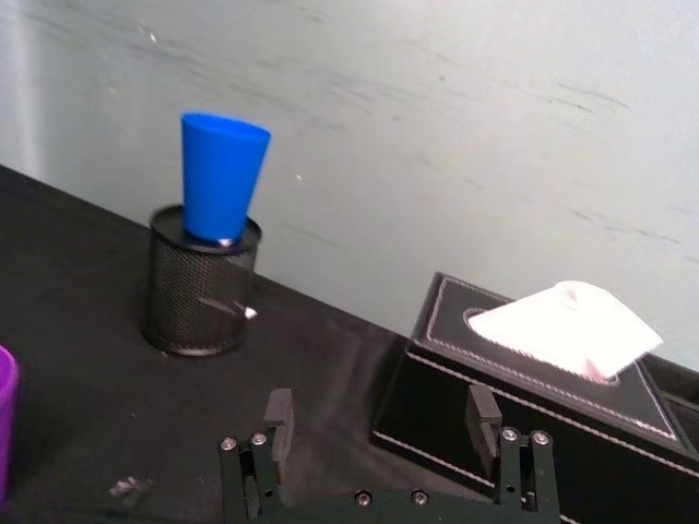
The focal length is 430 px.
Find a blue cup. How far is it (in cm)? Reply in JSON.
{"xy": [224, 150], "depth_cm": 28.3}
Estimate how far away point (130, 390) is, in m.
0.297
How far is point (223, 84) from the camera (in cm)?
71.6
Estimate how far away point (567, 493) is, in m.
0.274
